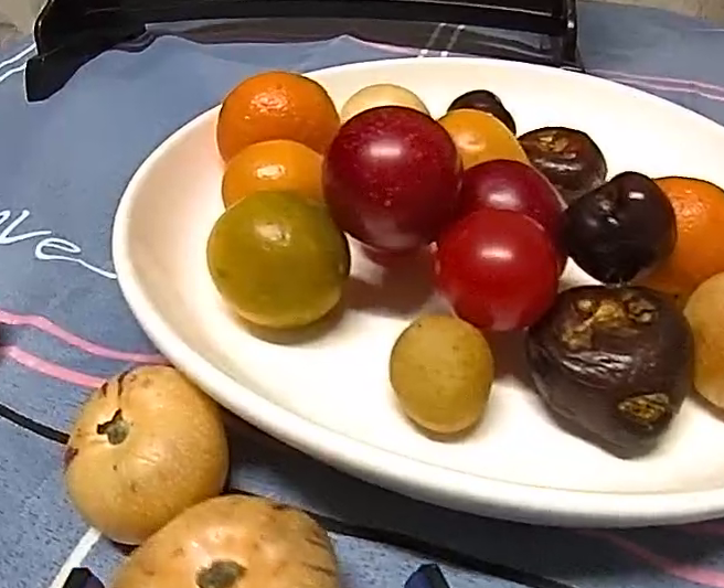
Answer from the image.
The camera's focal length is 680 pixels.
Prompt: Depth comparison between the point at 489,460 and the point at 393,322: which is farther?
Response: the point at 393,322

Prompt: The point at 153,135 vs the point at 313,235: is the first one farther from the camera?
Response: yes

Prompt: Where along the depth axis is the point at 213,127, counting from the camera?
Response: about 26.3 cm

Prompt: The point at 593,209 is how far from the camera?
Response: about 17.7 cm

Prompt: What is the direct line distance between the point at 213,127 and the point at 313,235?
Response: about 10.8 cm

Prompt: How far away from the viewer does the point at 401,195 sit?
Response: about 17.5 cm

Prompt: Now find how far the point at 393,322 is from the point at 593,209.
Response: about 6.7 cm

